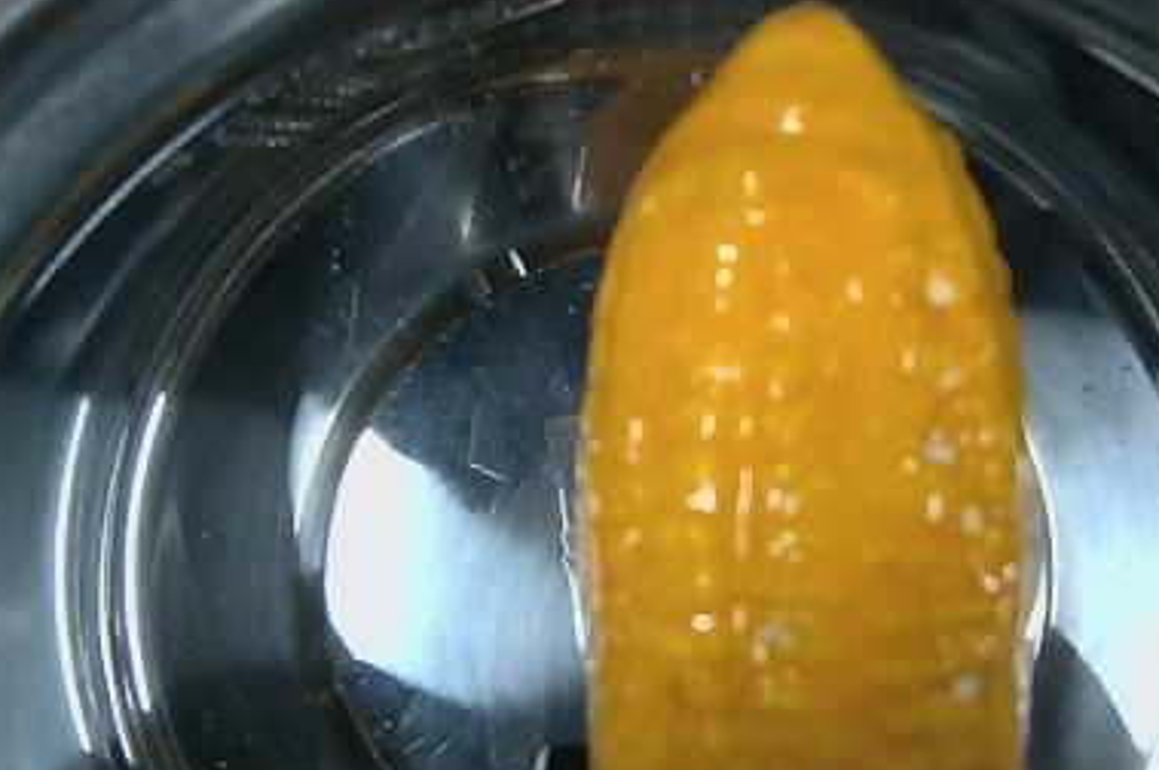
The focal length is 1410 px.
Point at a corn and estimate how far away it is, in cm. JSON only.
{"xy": [799, 456], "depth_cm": 12.3}
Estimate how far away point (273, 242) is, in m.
0.214
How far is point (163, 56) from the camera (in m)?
0.159
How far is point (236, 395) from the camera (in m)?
0.224
